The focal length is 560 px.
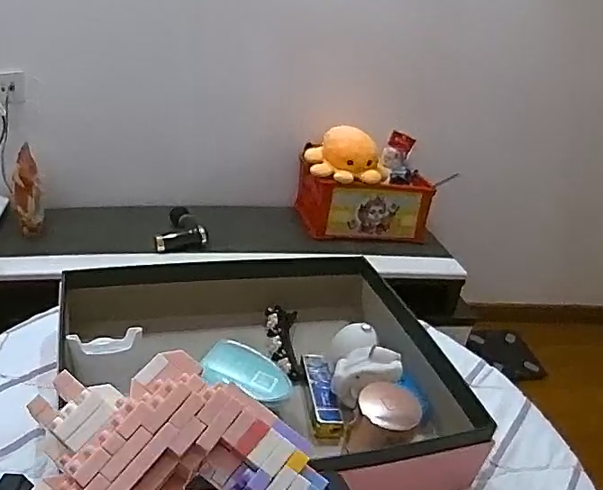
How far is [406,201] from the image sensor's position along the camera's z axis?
1.453 metres

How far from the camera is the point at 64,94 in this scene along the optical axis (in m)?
1.303

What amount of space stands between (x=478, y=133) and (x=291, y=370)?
4.714ft

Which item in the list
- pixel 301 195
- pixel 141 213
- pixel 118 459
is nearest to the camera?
pixel 118 459

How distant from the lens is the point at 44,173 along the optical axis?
53.96 inches

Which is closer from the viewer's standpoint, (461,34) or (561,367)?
(461,34)

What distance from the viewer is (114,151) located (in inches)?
55.38

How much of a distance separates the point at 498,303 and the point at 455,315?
654 millimetres

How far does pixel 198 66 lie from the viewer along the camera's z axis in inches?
54.24

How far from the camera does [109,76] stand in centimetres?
132.1

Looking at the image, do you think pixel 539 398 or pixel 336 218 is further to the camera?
pixel 539 398

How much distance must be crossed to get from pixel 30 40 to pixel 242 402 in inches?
55.26

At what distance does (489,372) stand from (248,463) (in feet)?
1.474

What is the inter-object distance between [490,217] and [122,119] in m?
1.208

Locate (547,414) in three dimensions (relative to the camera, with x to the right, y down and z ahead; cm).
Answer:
(79.3, 47.9, 156.1)

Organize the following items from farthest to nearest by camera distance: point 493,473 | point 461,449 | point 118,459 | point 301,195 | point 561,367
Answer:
point 561,367 > point 301,195 > point 493,473 > point 461,449 > point 118,459

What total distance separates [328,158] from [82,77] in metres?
0.653

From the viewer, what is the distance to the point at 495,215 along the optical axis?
1825 millimetres

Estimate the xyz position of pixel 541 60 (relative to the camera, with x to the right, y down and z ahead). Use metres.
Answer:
(0.795, -0.608, 1.616)

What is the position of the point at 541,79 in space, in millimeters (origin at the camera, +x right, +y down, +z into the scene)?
(799, -552, 1643)

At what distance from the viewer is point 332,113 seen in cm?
153.0

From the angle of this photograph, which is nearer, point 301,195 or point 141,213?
point 141,213

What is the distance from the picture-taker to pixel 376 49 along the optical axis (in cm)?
148.1
